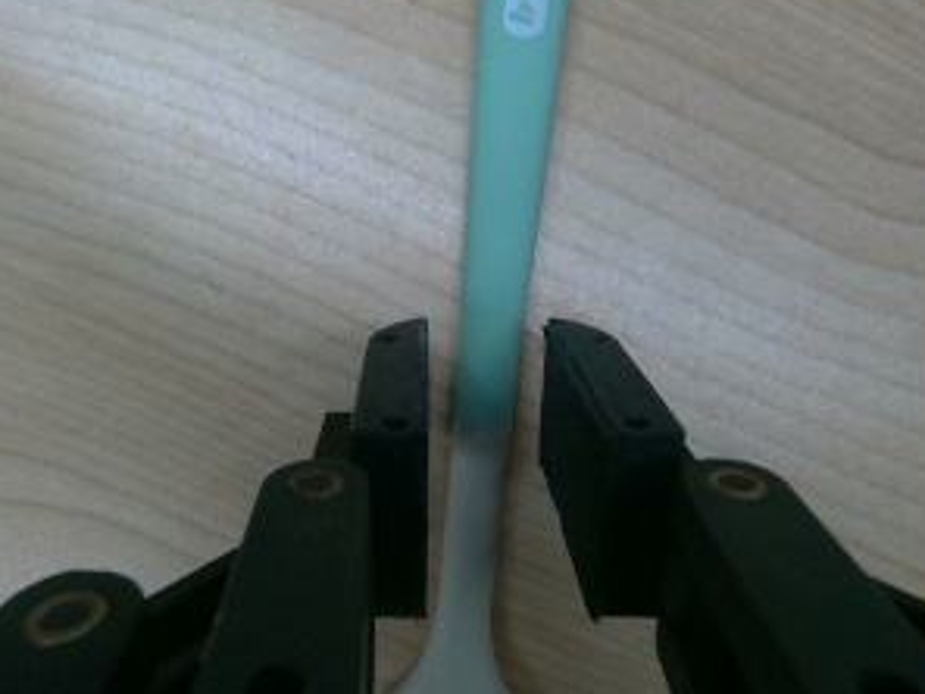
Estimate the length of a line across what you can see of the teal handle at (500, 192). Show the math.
Real span ≈ 1.2 cm
Opposite edges: (469, 189), (541, 197)
Span in the image = √((541 - 469)² + (197 - 189)²) = 72 px
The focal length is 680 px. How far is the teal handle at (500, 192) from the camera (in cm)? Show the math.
Distance = focal length · real span / span in the image = 680 · 1.2 / 72 = 11.3 cm
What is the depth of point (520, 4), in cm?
11.3
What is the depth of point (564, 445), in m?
0.088
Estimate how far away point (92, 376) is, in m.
0.121
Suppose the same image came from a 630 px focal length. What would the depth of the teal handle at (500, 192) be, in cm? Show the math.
Distance = focal length · real span / span in the image = 630 · 1.2 / 72 = 10.5 cm
